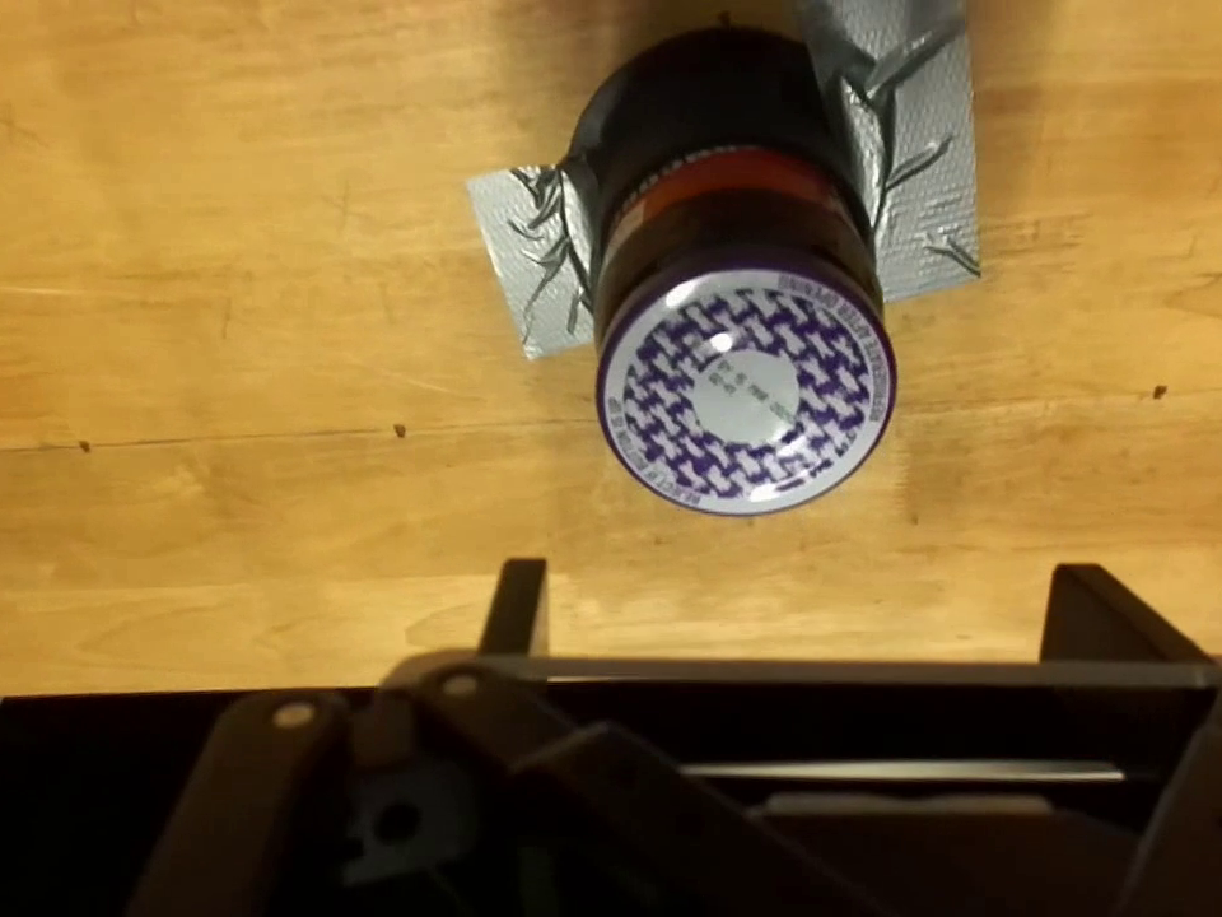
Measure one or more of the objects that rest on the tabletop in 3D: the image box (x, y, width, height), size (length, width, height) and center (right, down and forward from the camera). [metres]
- jar with purple lid: [565, 29, 331, 487], [0.081, 0.074, 0.137], [0.031, -0.061, 0.255] m

